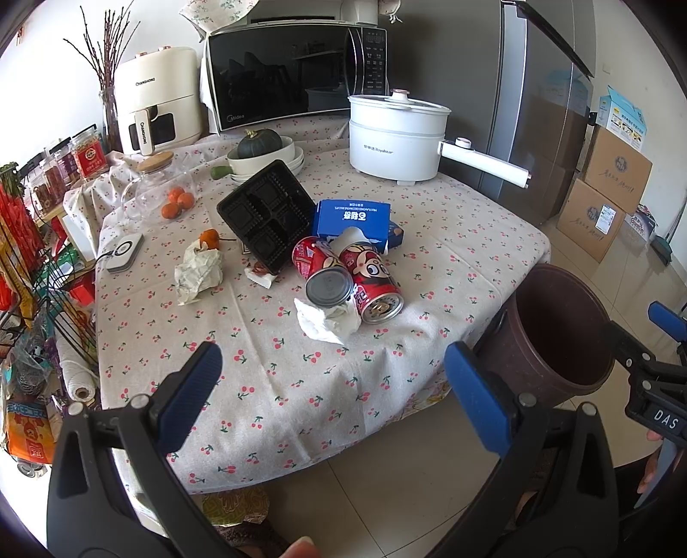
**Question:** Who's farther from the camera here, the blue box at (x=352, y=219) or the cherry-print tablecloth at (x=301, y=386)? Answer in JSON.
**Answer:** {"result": "blue box"}

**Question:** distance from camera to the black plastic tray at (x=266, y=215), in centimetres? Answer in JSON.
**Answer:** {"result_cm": 32.7}

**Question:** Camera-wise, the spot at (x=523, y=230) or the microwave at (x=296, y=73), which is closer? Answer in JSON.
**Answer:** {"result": "spot at (x=523, y=230)"}

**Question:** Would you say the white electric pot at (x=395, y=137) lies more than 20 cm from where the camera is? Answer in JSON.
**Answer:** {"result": true}

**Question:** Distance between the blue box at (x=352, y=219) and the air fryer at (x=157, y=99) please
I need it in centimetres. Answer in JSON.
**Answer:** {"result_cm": 57.7}

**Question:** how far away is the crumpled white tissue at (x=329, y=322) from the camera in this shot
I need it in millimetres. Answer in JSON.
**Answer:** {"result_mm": 266}

